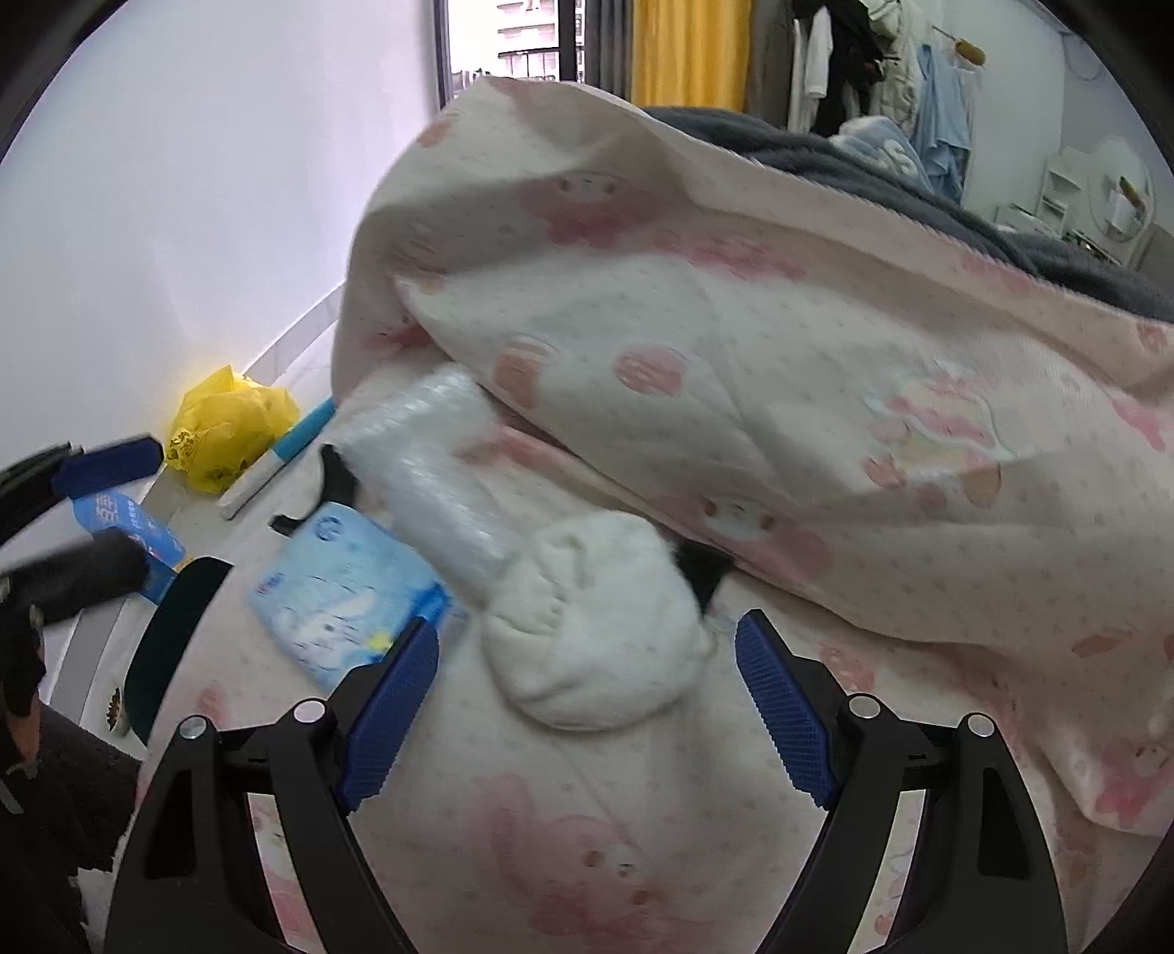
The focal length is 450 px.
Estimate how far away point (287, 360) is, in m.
1.112
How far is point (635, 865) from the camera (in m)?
0.098
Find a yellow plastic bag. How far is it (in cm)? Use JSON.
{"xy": [228, 426], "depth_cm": 73.2}
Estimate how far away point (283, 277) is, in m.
1.013
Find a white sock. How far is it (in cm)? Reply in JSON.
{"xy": [602, 632], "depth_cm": 11.8}
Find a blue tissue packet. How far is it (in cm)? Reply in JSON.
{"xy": [345, 591], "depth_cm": 13.9}
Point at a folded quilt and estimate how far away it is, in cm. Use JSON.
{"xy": [734, 331], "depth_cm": 15.0}
